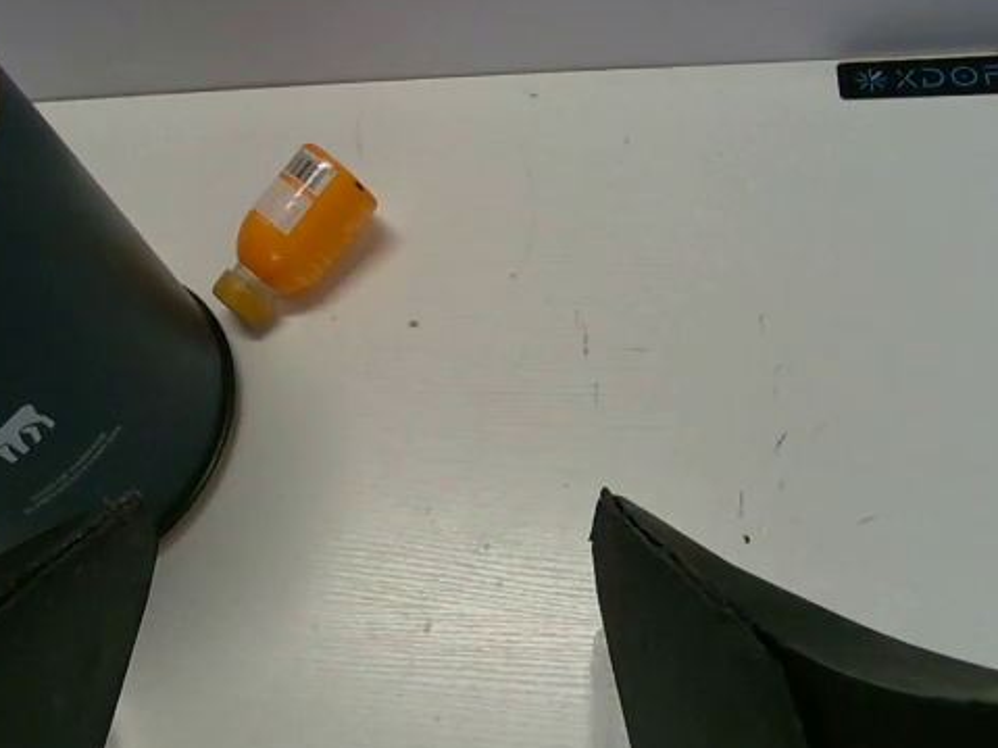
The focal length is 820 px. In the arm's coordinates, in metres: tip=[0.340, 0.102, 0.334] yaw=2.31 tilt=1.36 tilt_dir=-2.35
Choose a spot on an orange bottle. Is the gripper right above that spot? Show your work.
Orange bottle: pixel (315, 207)
Spot straight below the gripper: (519, 720)
Error right in the image ~ -0.107 m
Error up in the image ~ 0.302 m
Image right, in the arm's axes = (cos(yaw), sin(yaw)) = (cos(2.31), sin(2.31)) = (-0.674, 0.739)
Image up, in the arm's axes = (-sin(yaw), cos(yaw)) = (-0.739, -0.674)
Move = error right * image right + error up * image up = -0.107 * (-0.674, 0.739) + 0.302 * (-0.739, -0.674) = (-0.151, -0.283) m
Target = tip + move = (0.340, 0.102) + (-0.151, -0.283) = (0.189, -0.181) m
Distance to move = sqrt((-0.151)**2 + (-0.283)**2) = 0.321 m
Lined up (within 0.02 m)? 0.321 >= 0.02, so no
